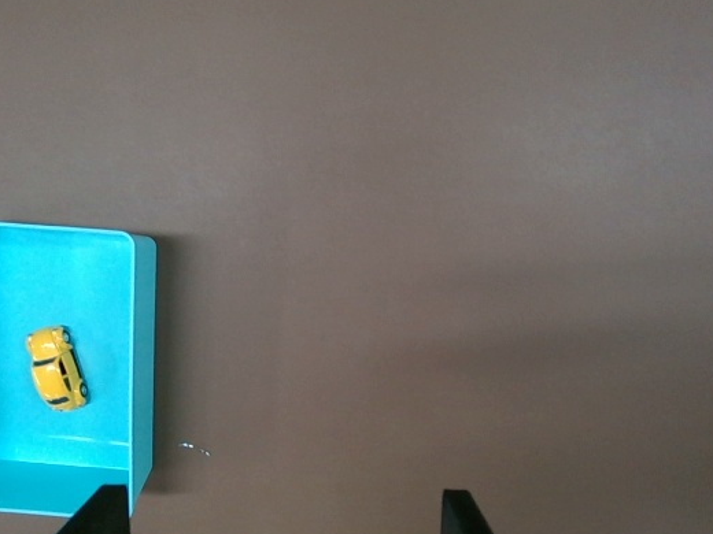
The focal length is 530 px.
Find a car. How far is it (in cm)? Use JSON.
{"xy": [58, 369], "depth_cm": 63.6}
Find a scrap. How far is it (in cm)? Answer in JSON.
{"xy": [196, 448], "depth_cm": 68.2}
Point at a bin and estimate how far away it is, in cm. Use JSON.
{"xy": [144, 356], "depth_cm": 61.6}
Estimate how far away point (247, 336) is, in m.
0.654
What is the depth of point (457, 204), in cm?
62.4
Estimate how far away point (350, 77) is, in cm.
60.0
